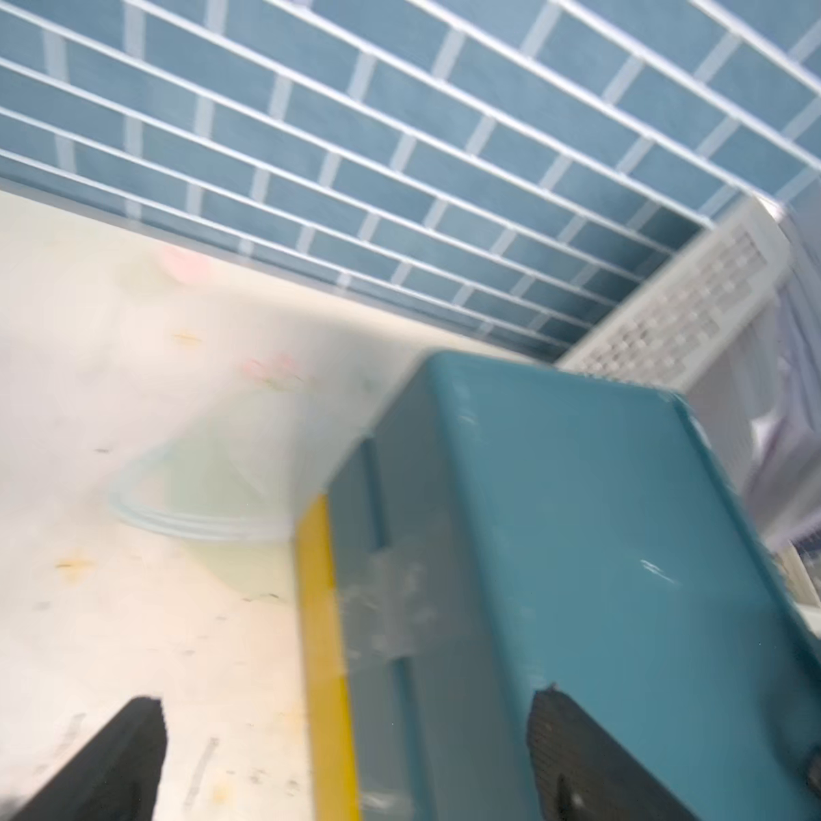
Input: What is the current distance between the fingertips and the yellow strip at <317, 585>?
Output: 24.3cm
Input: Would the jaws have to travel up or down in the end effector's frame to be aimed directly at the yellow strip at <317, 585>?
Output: down
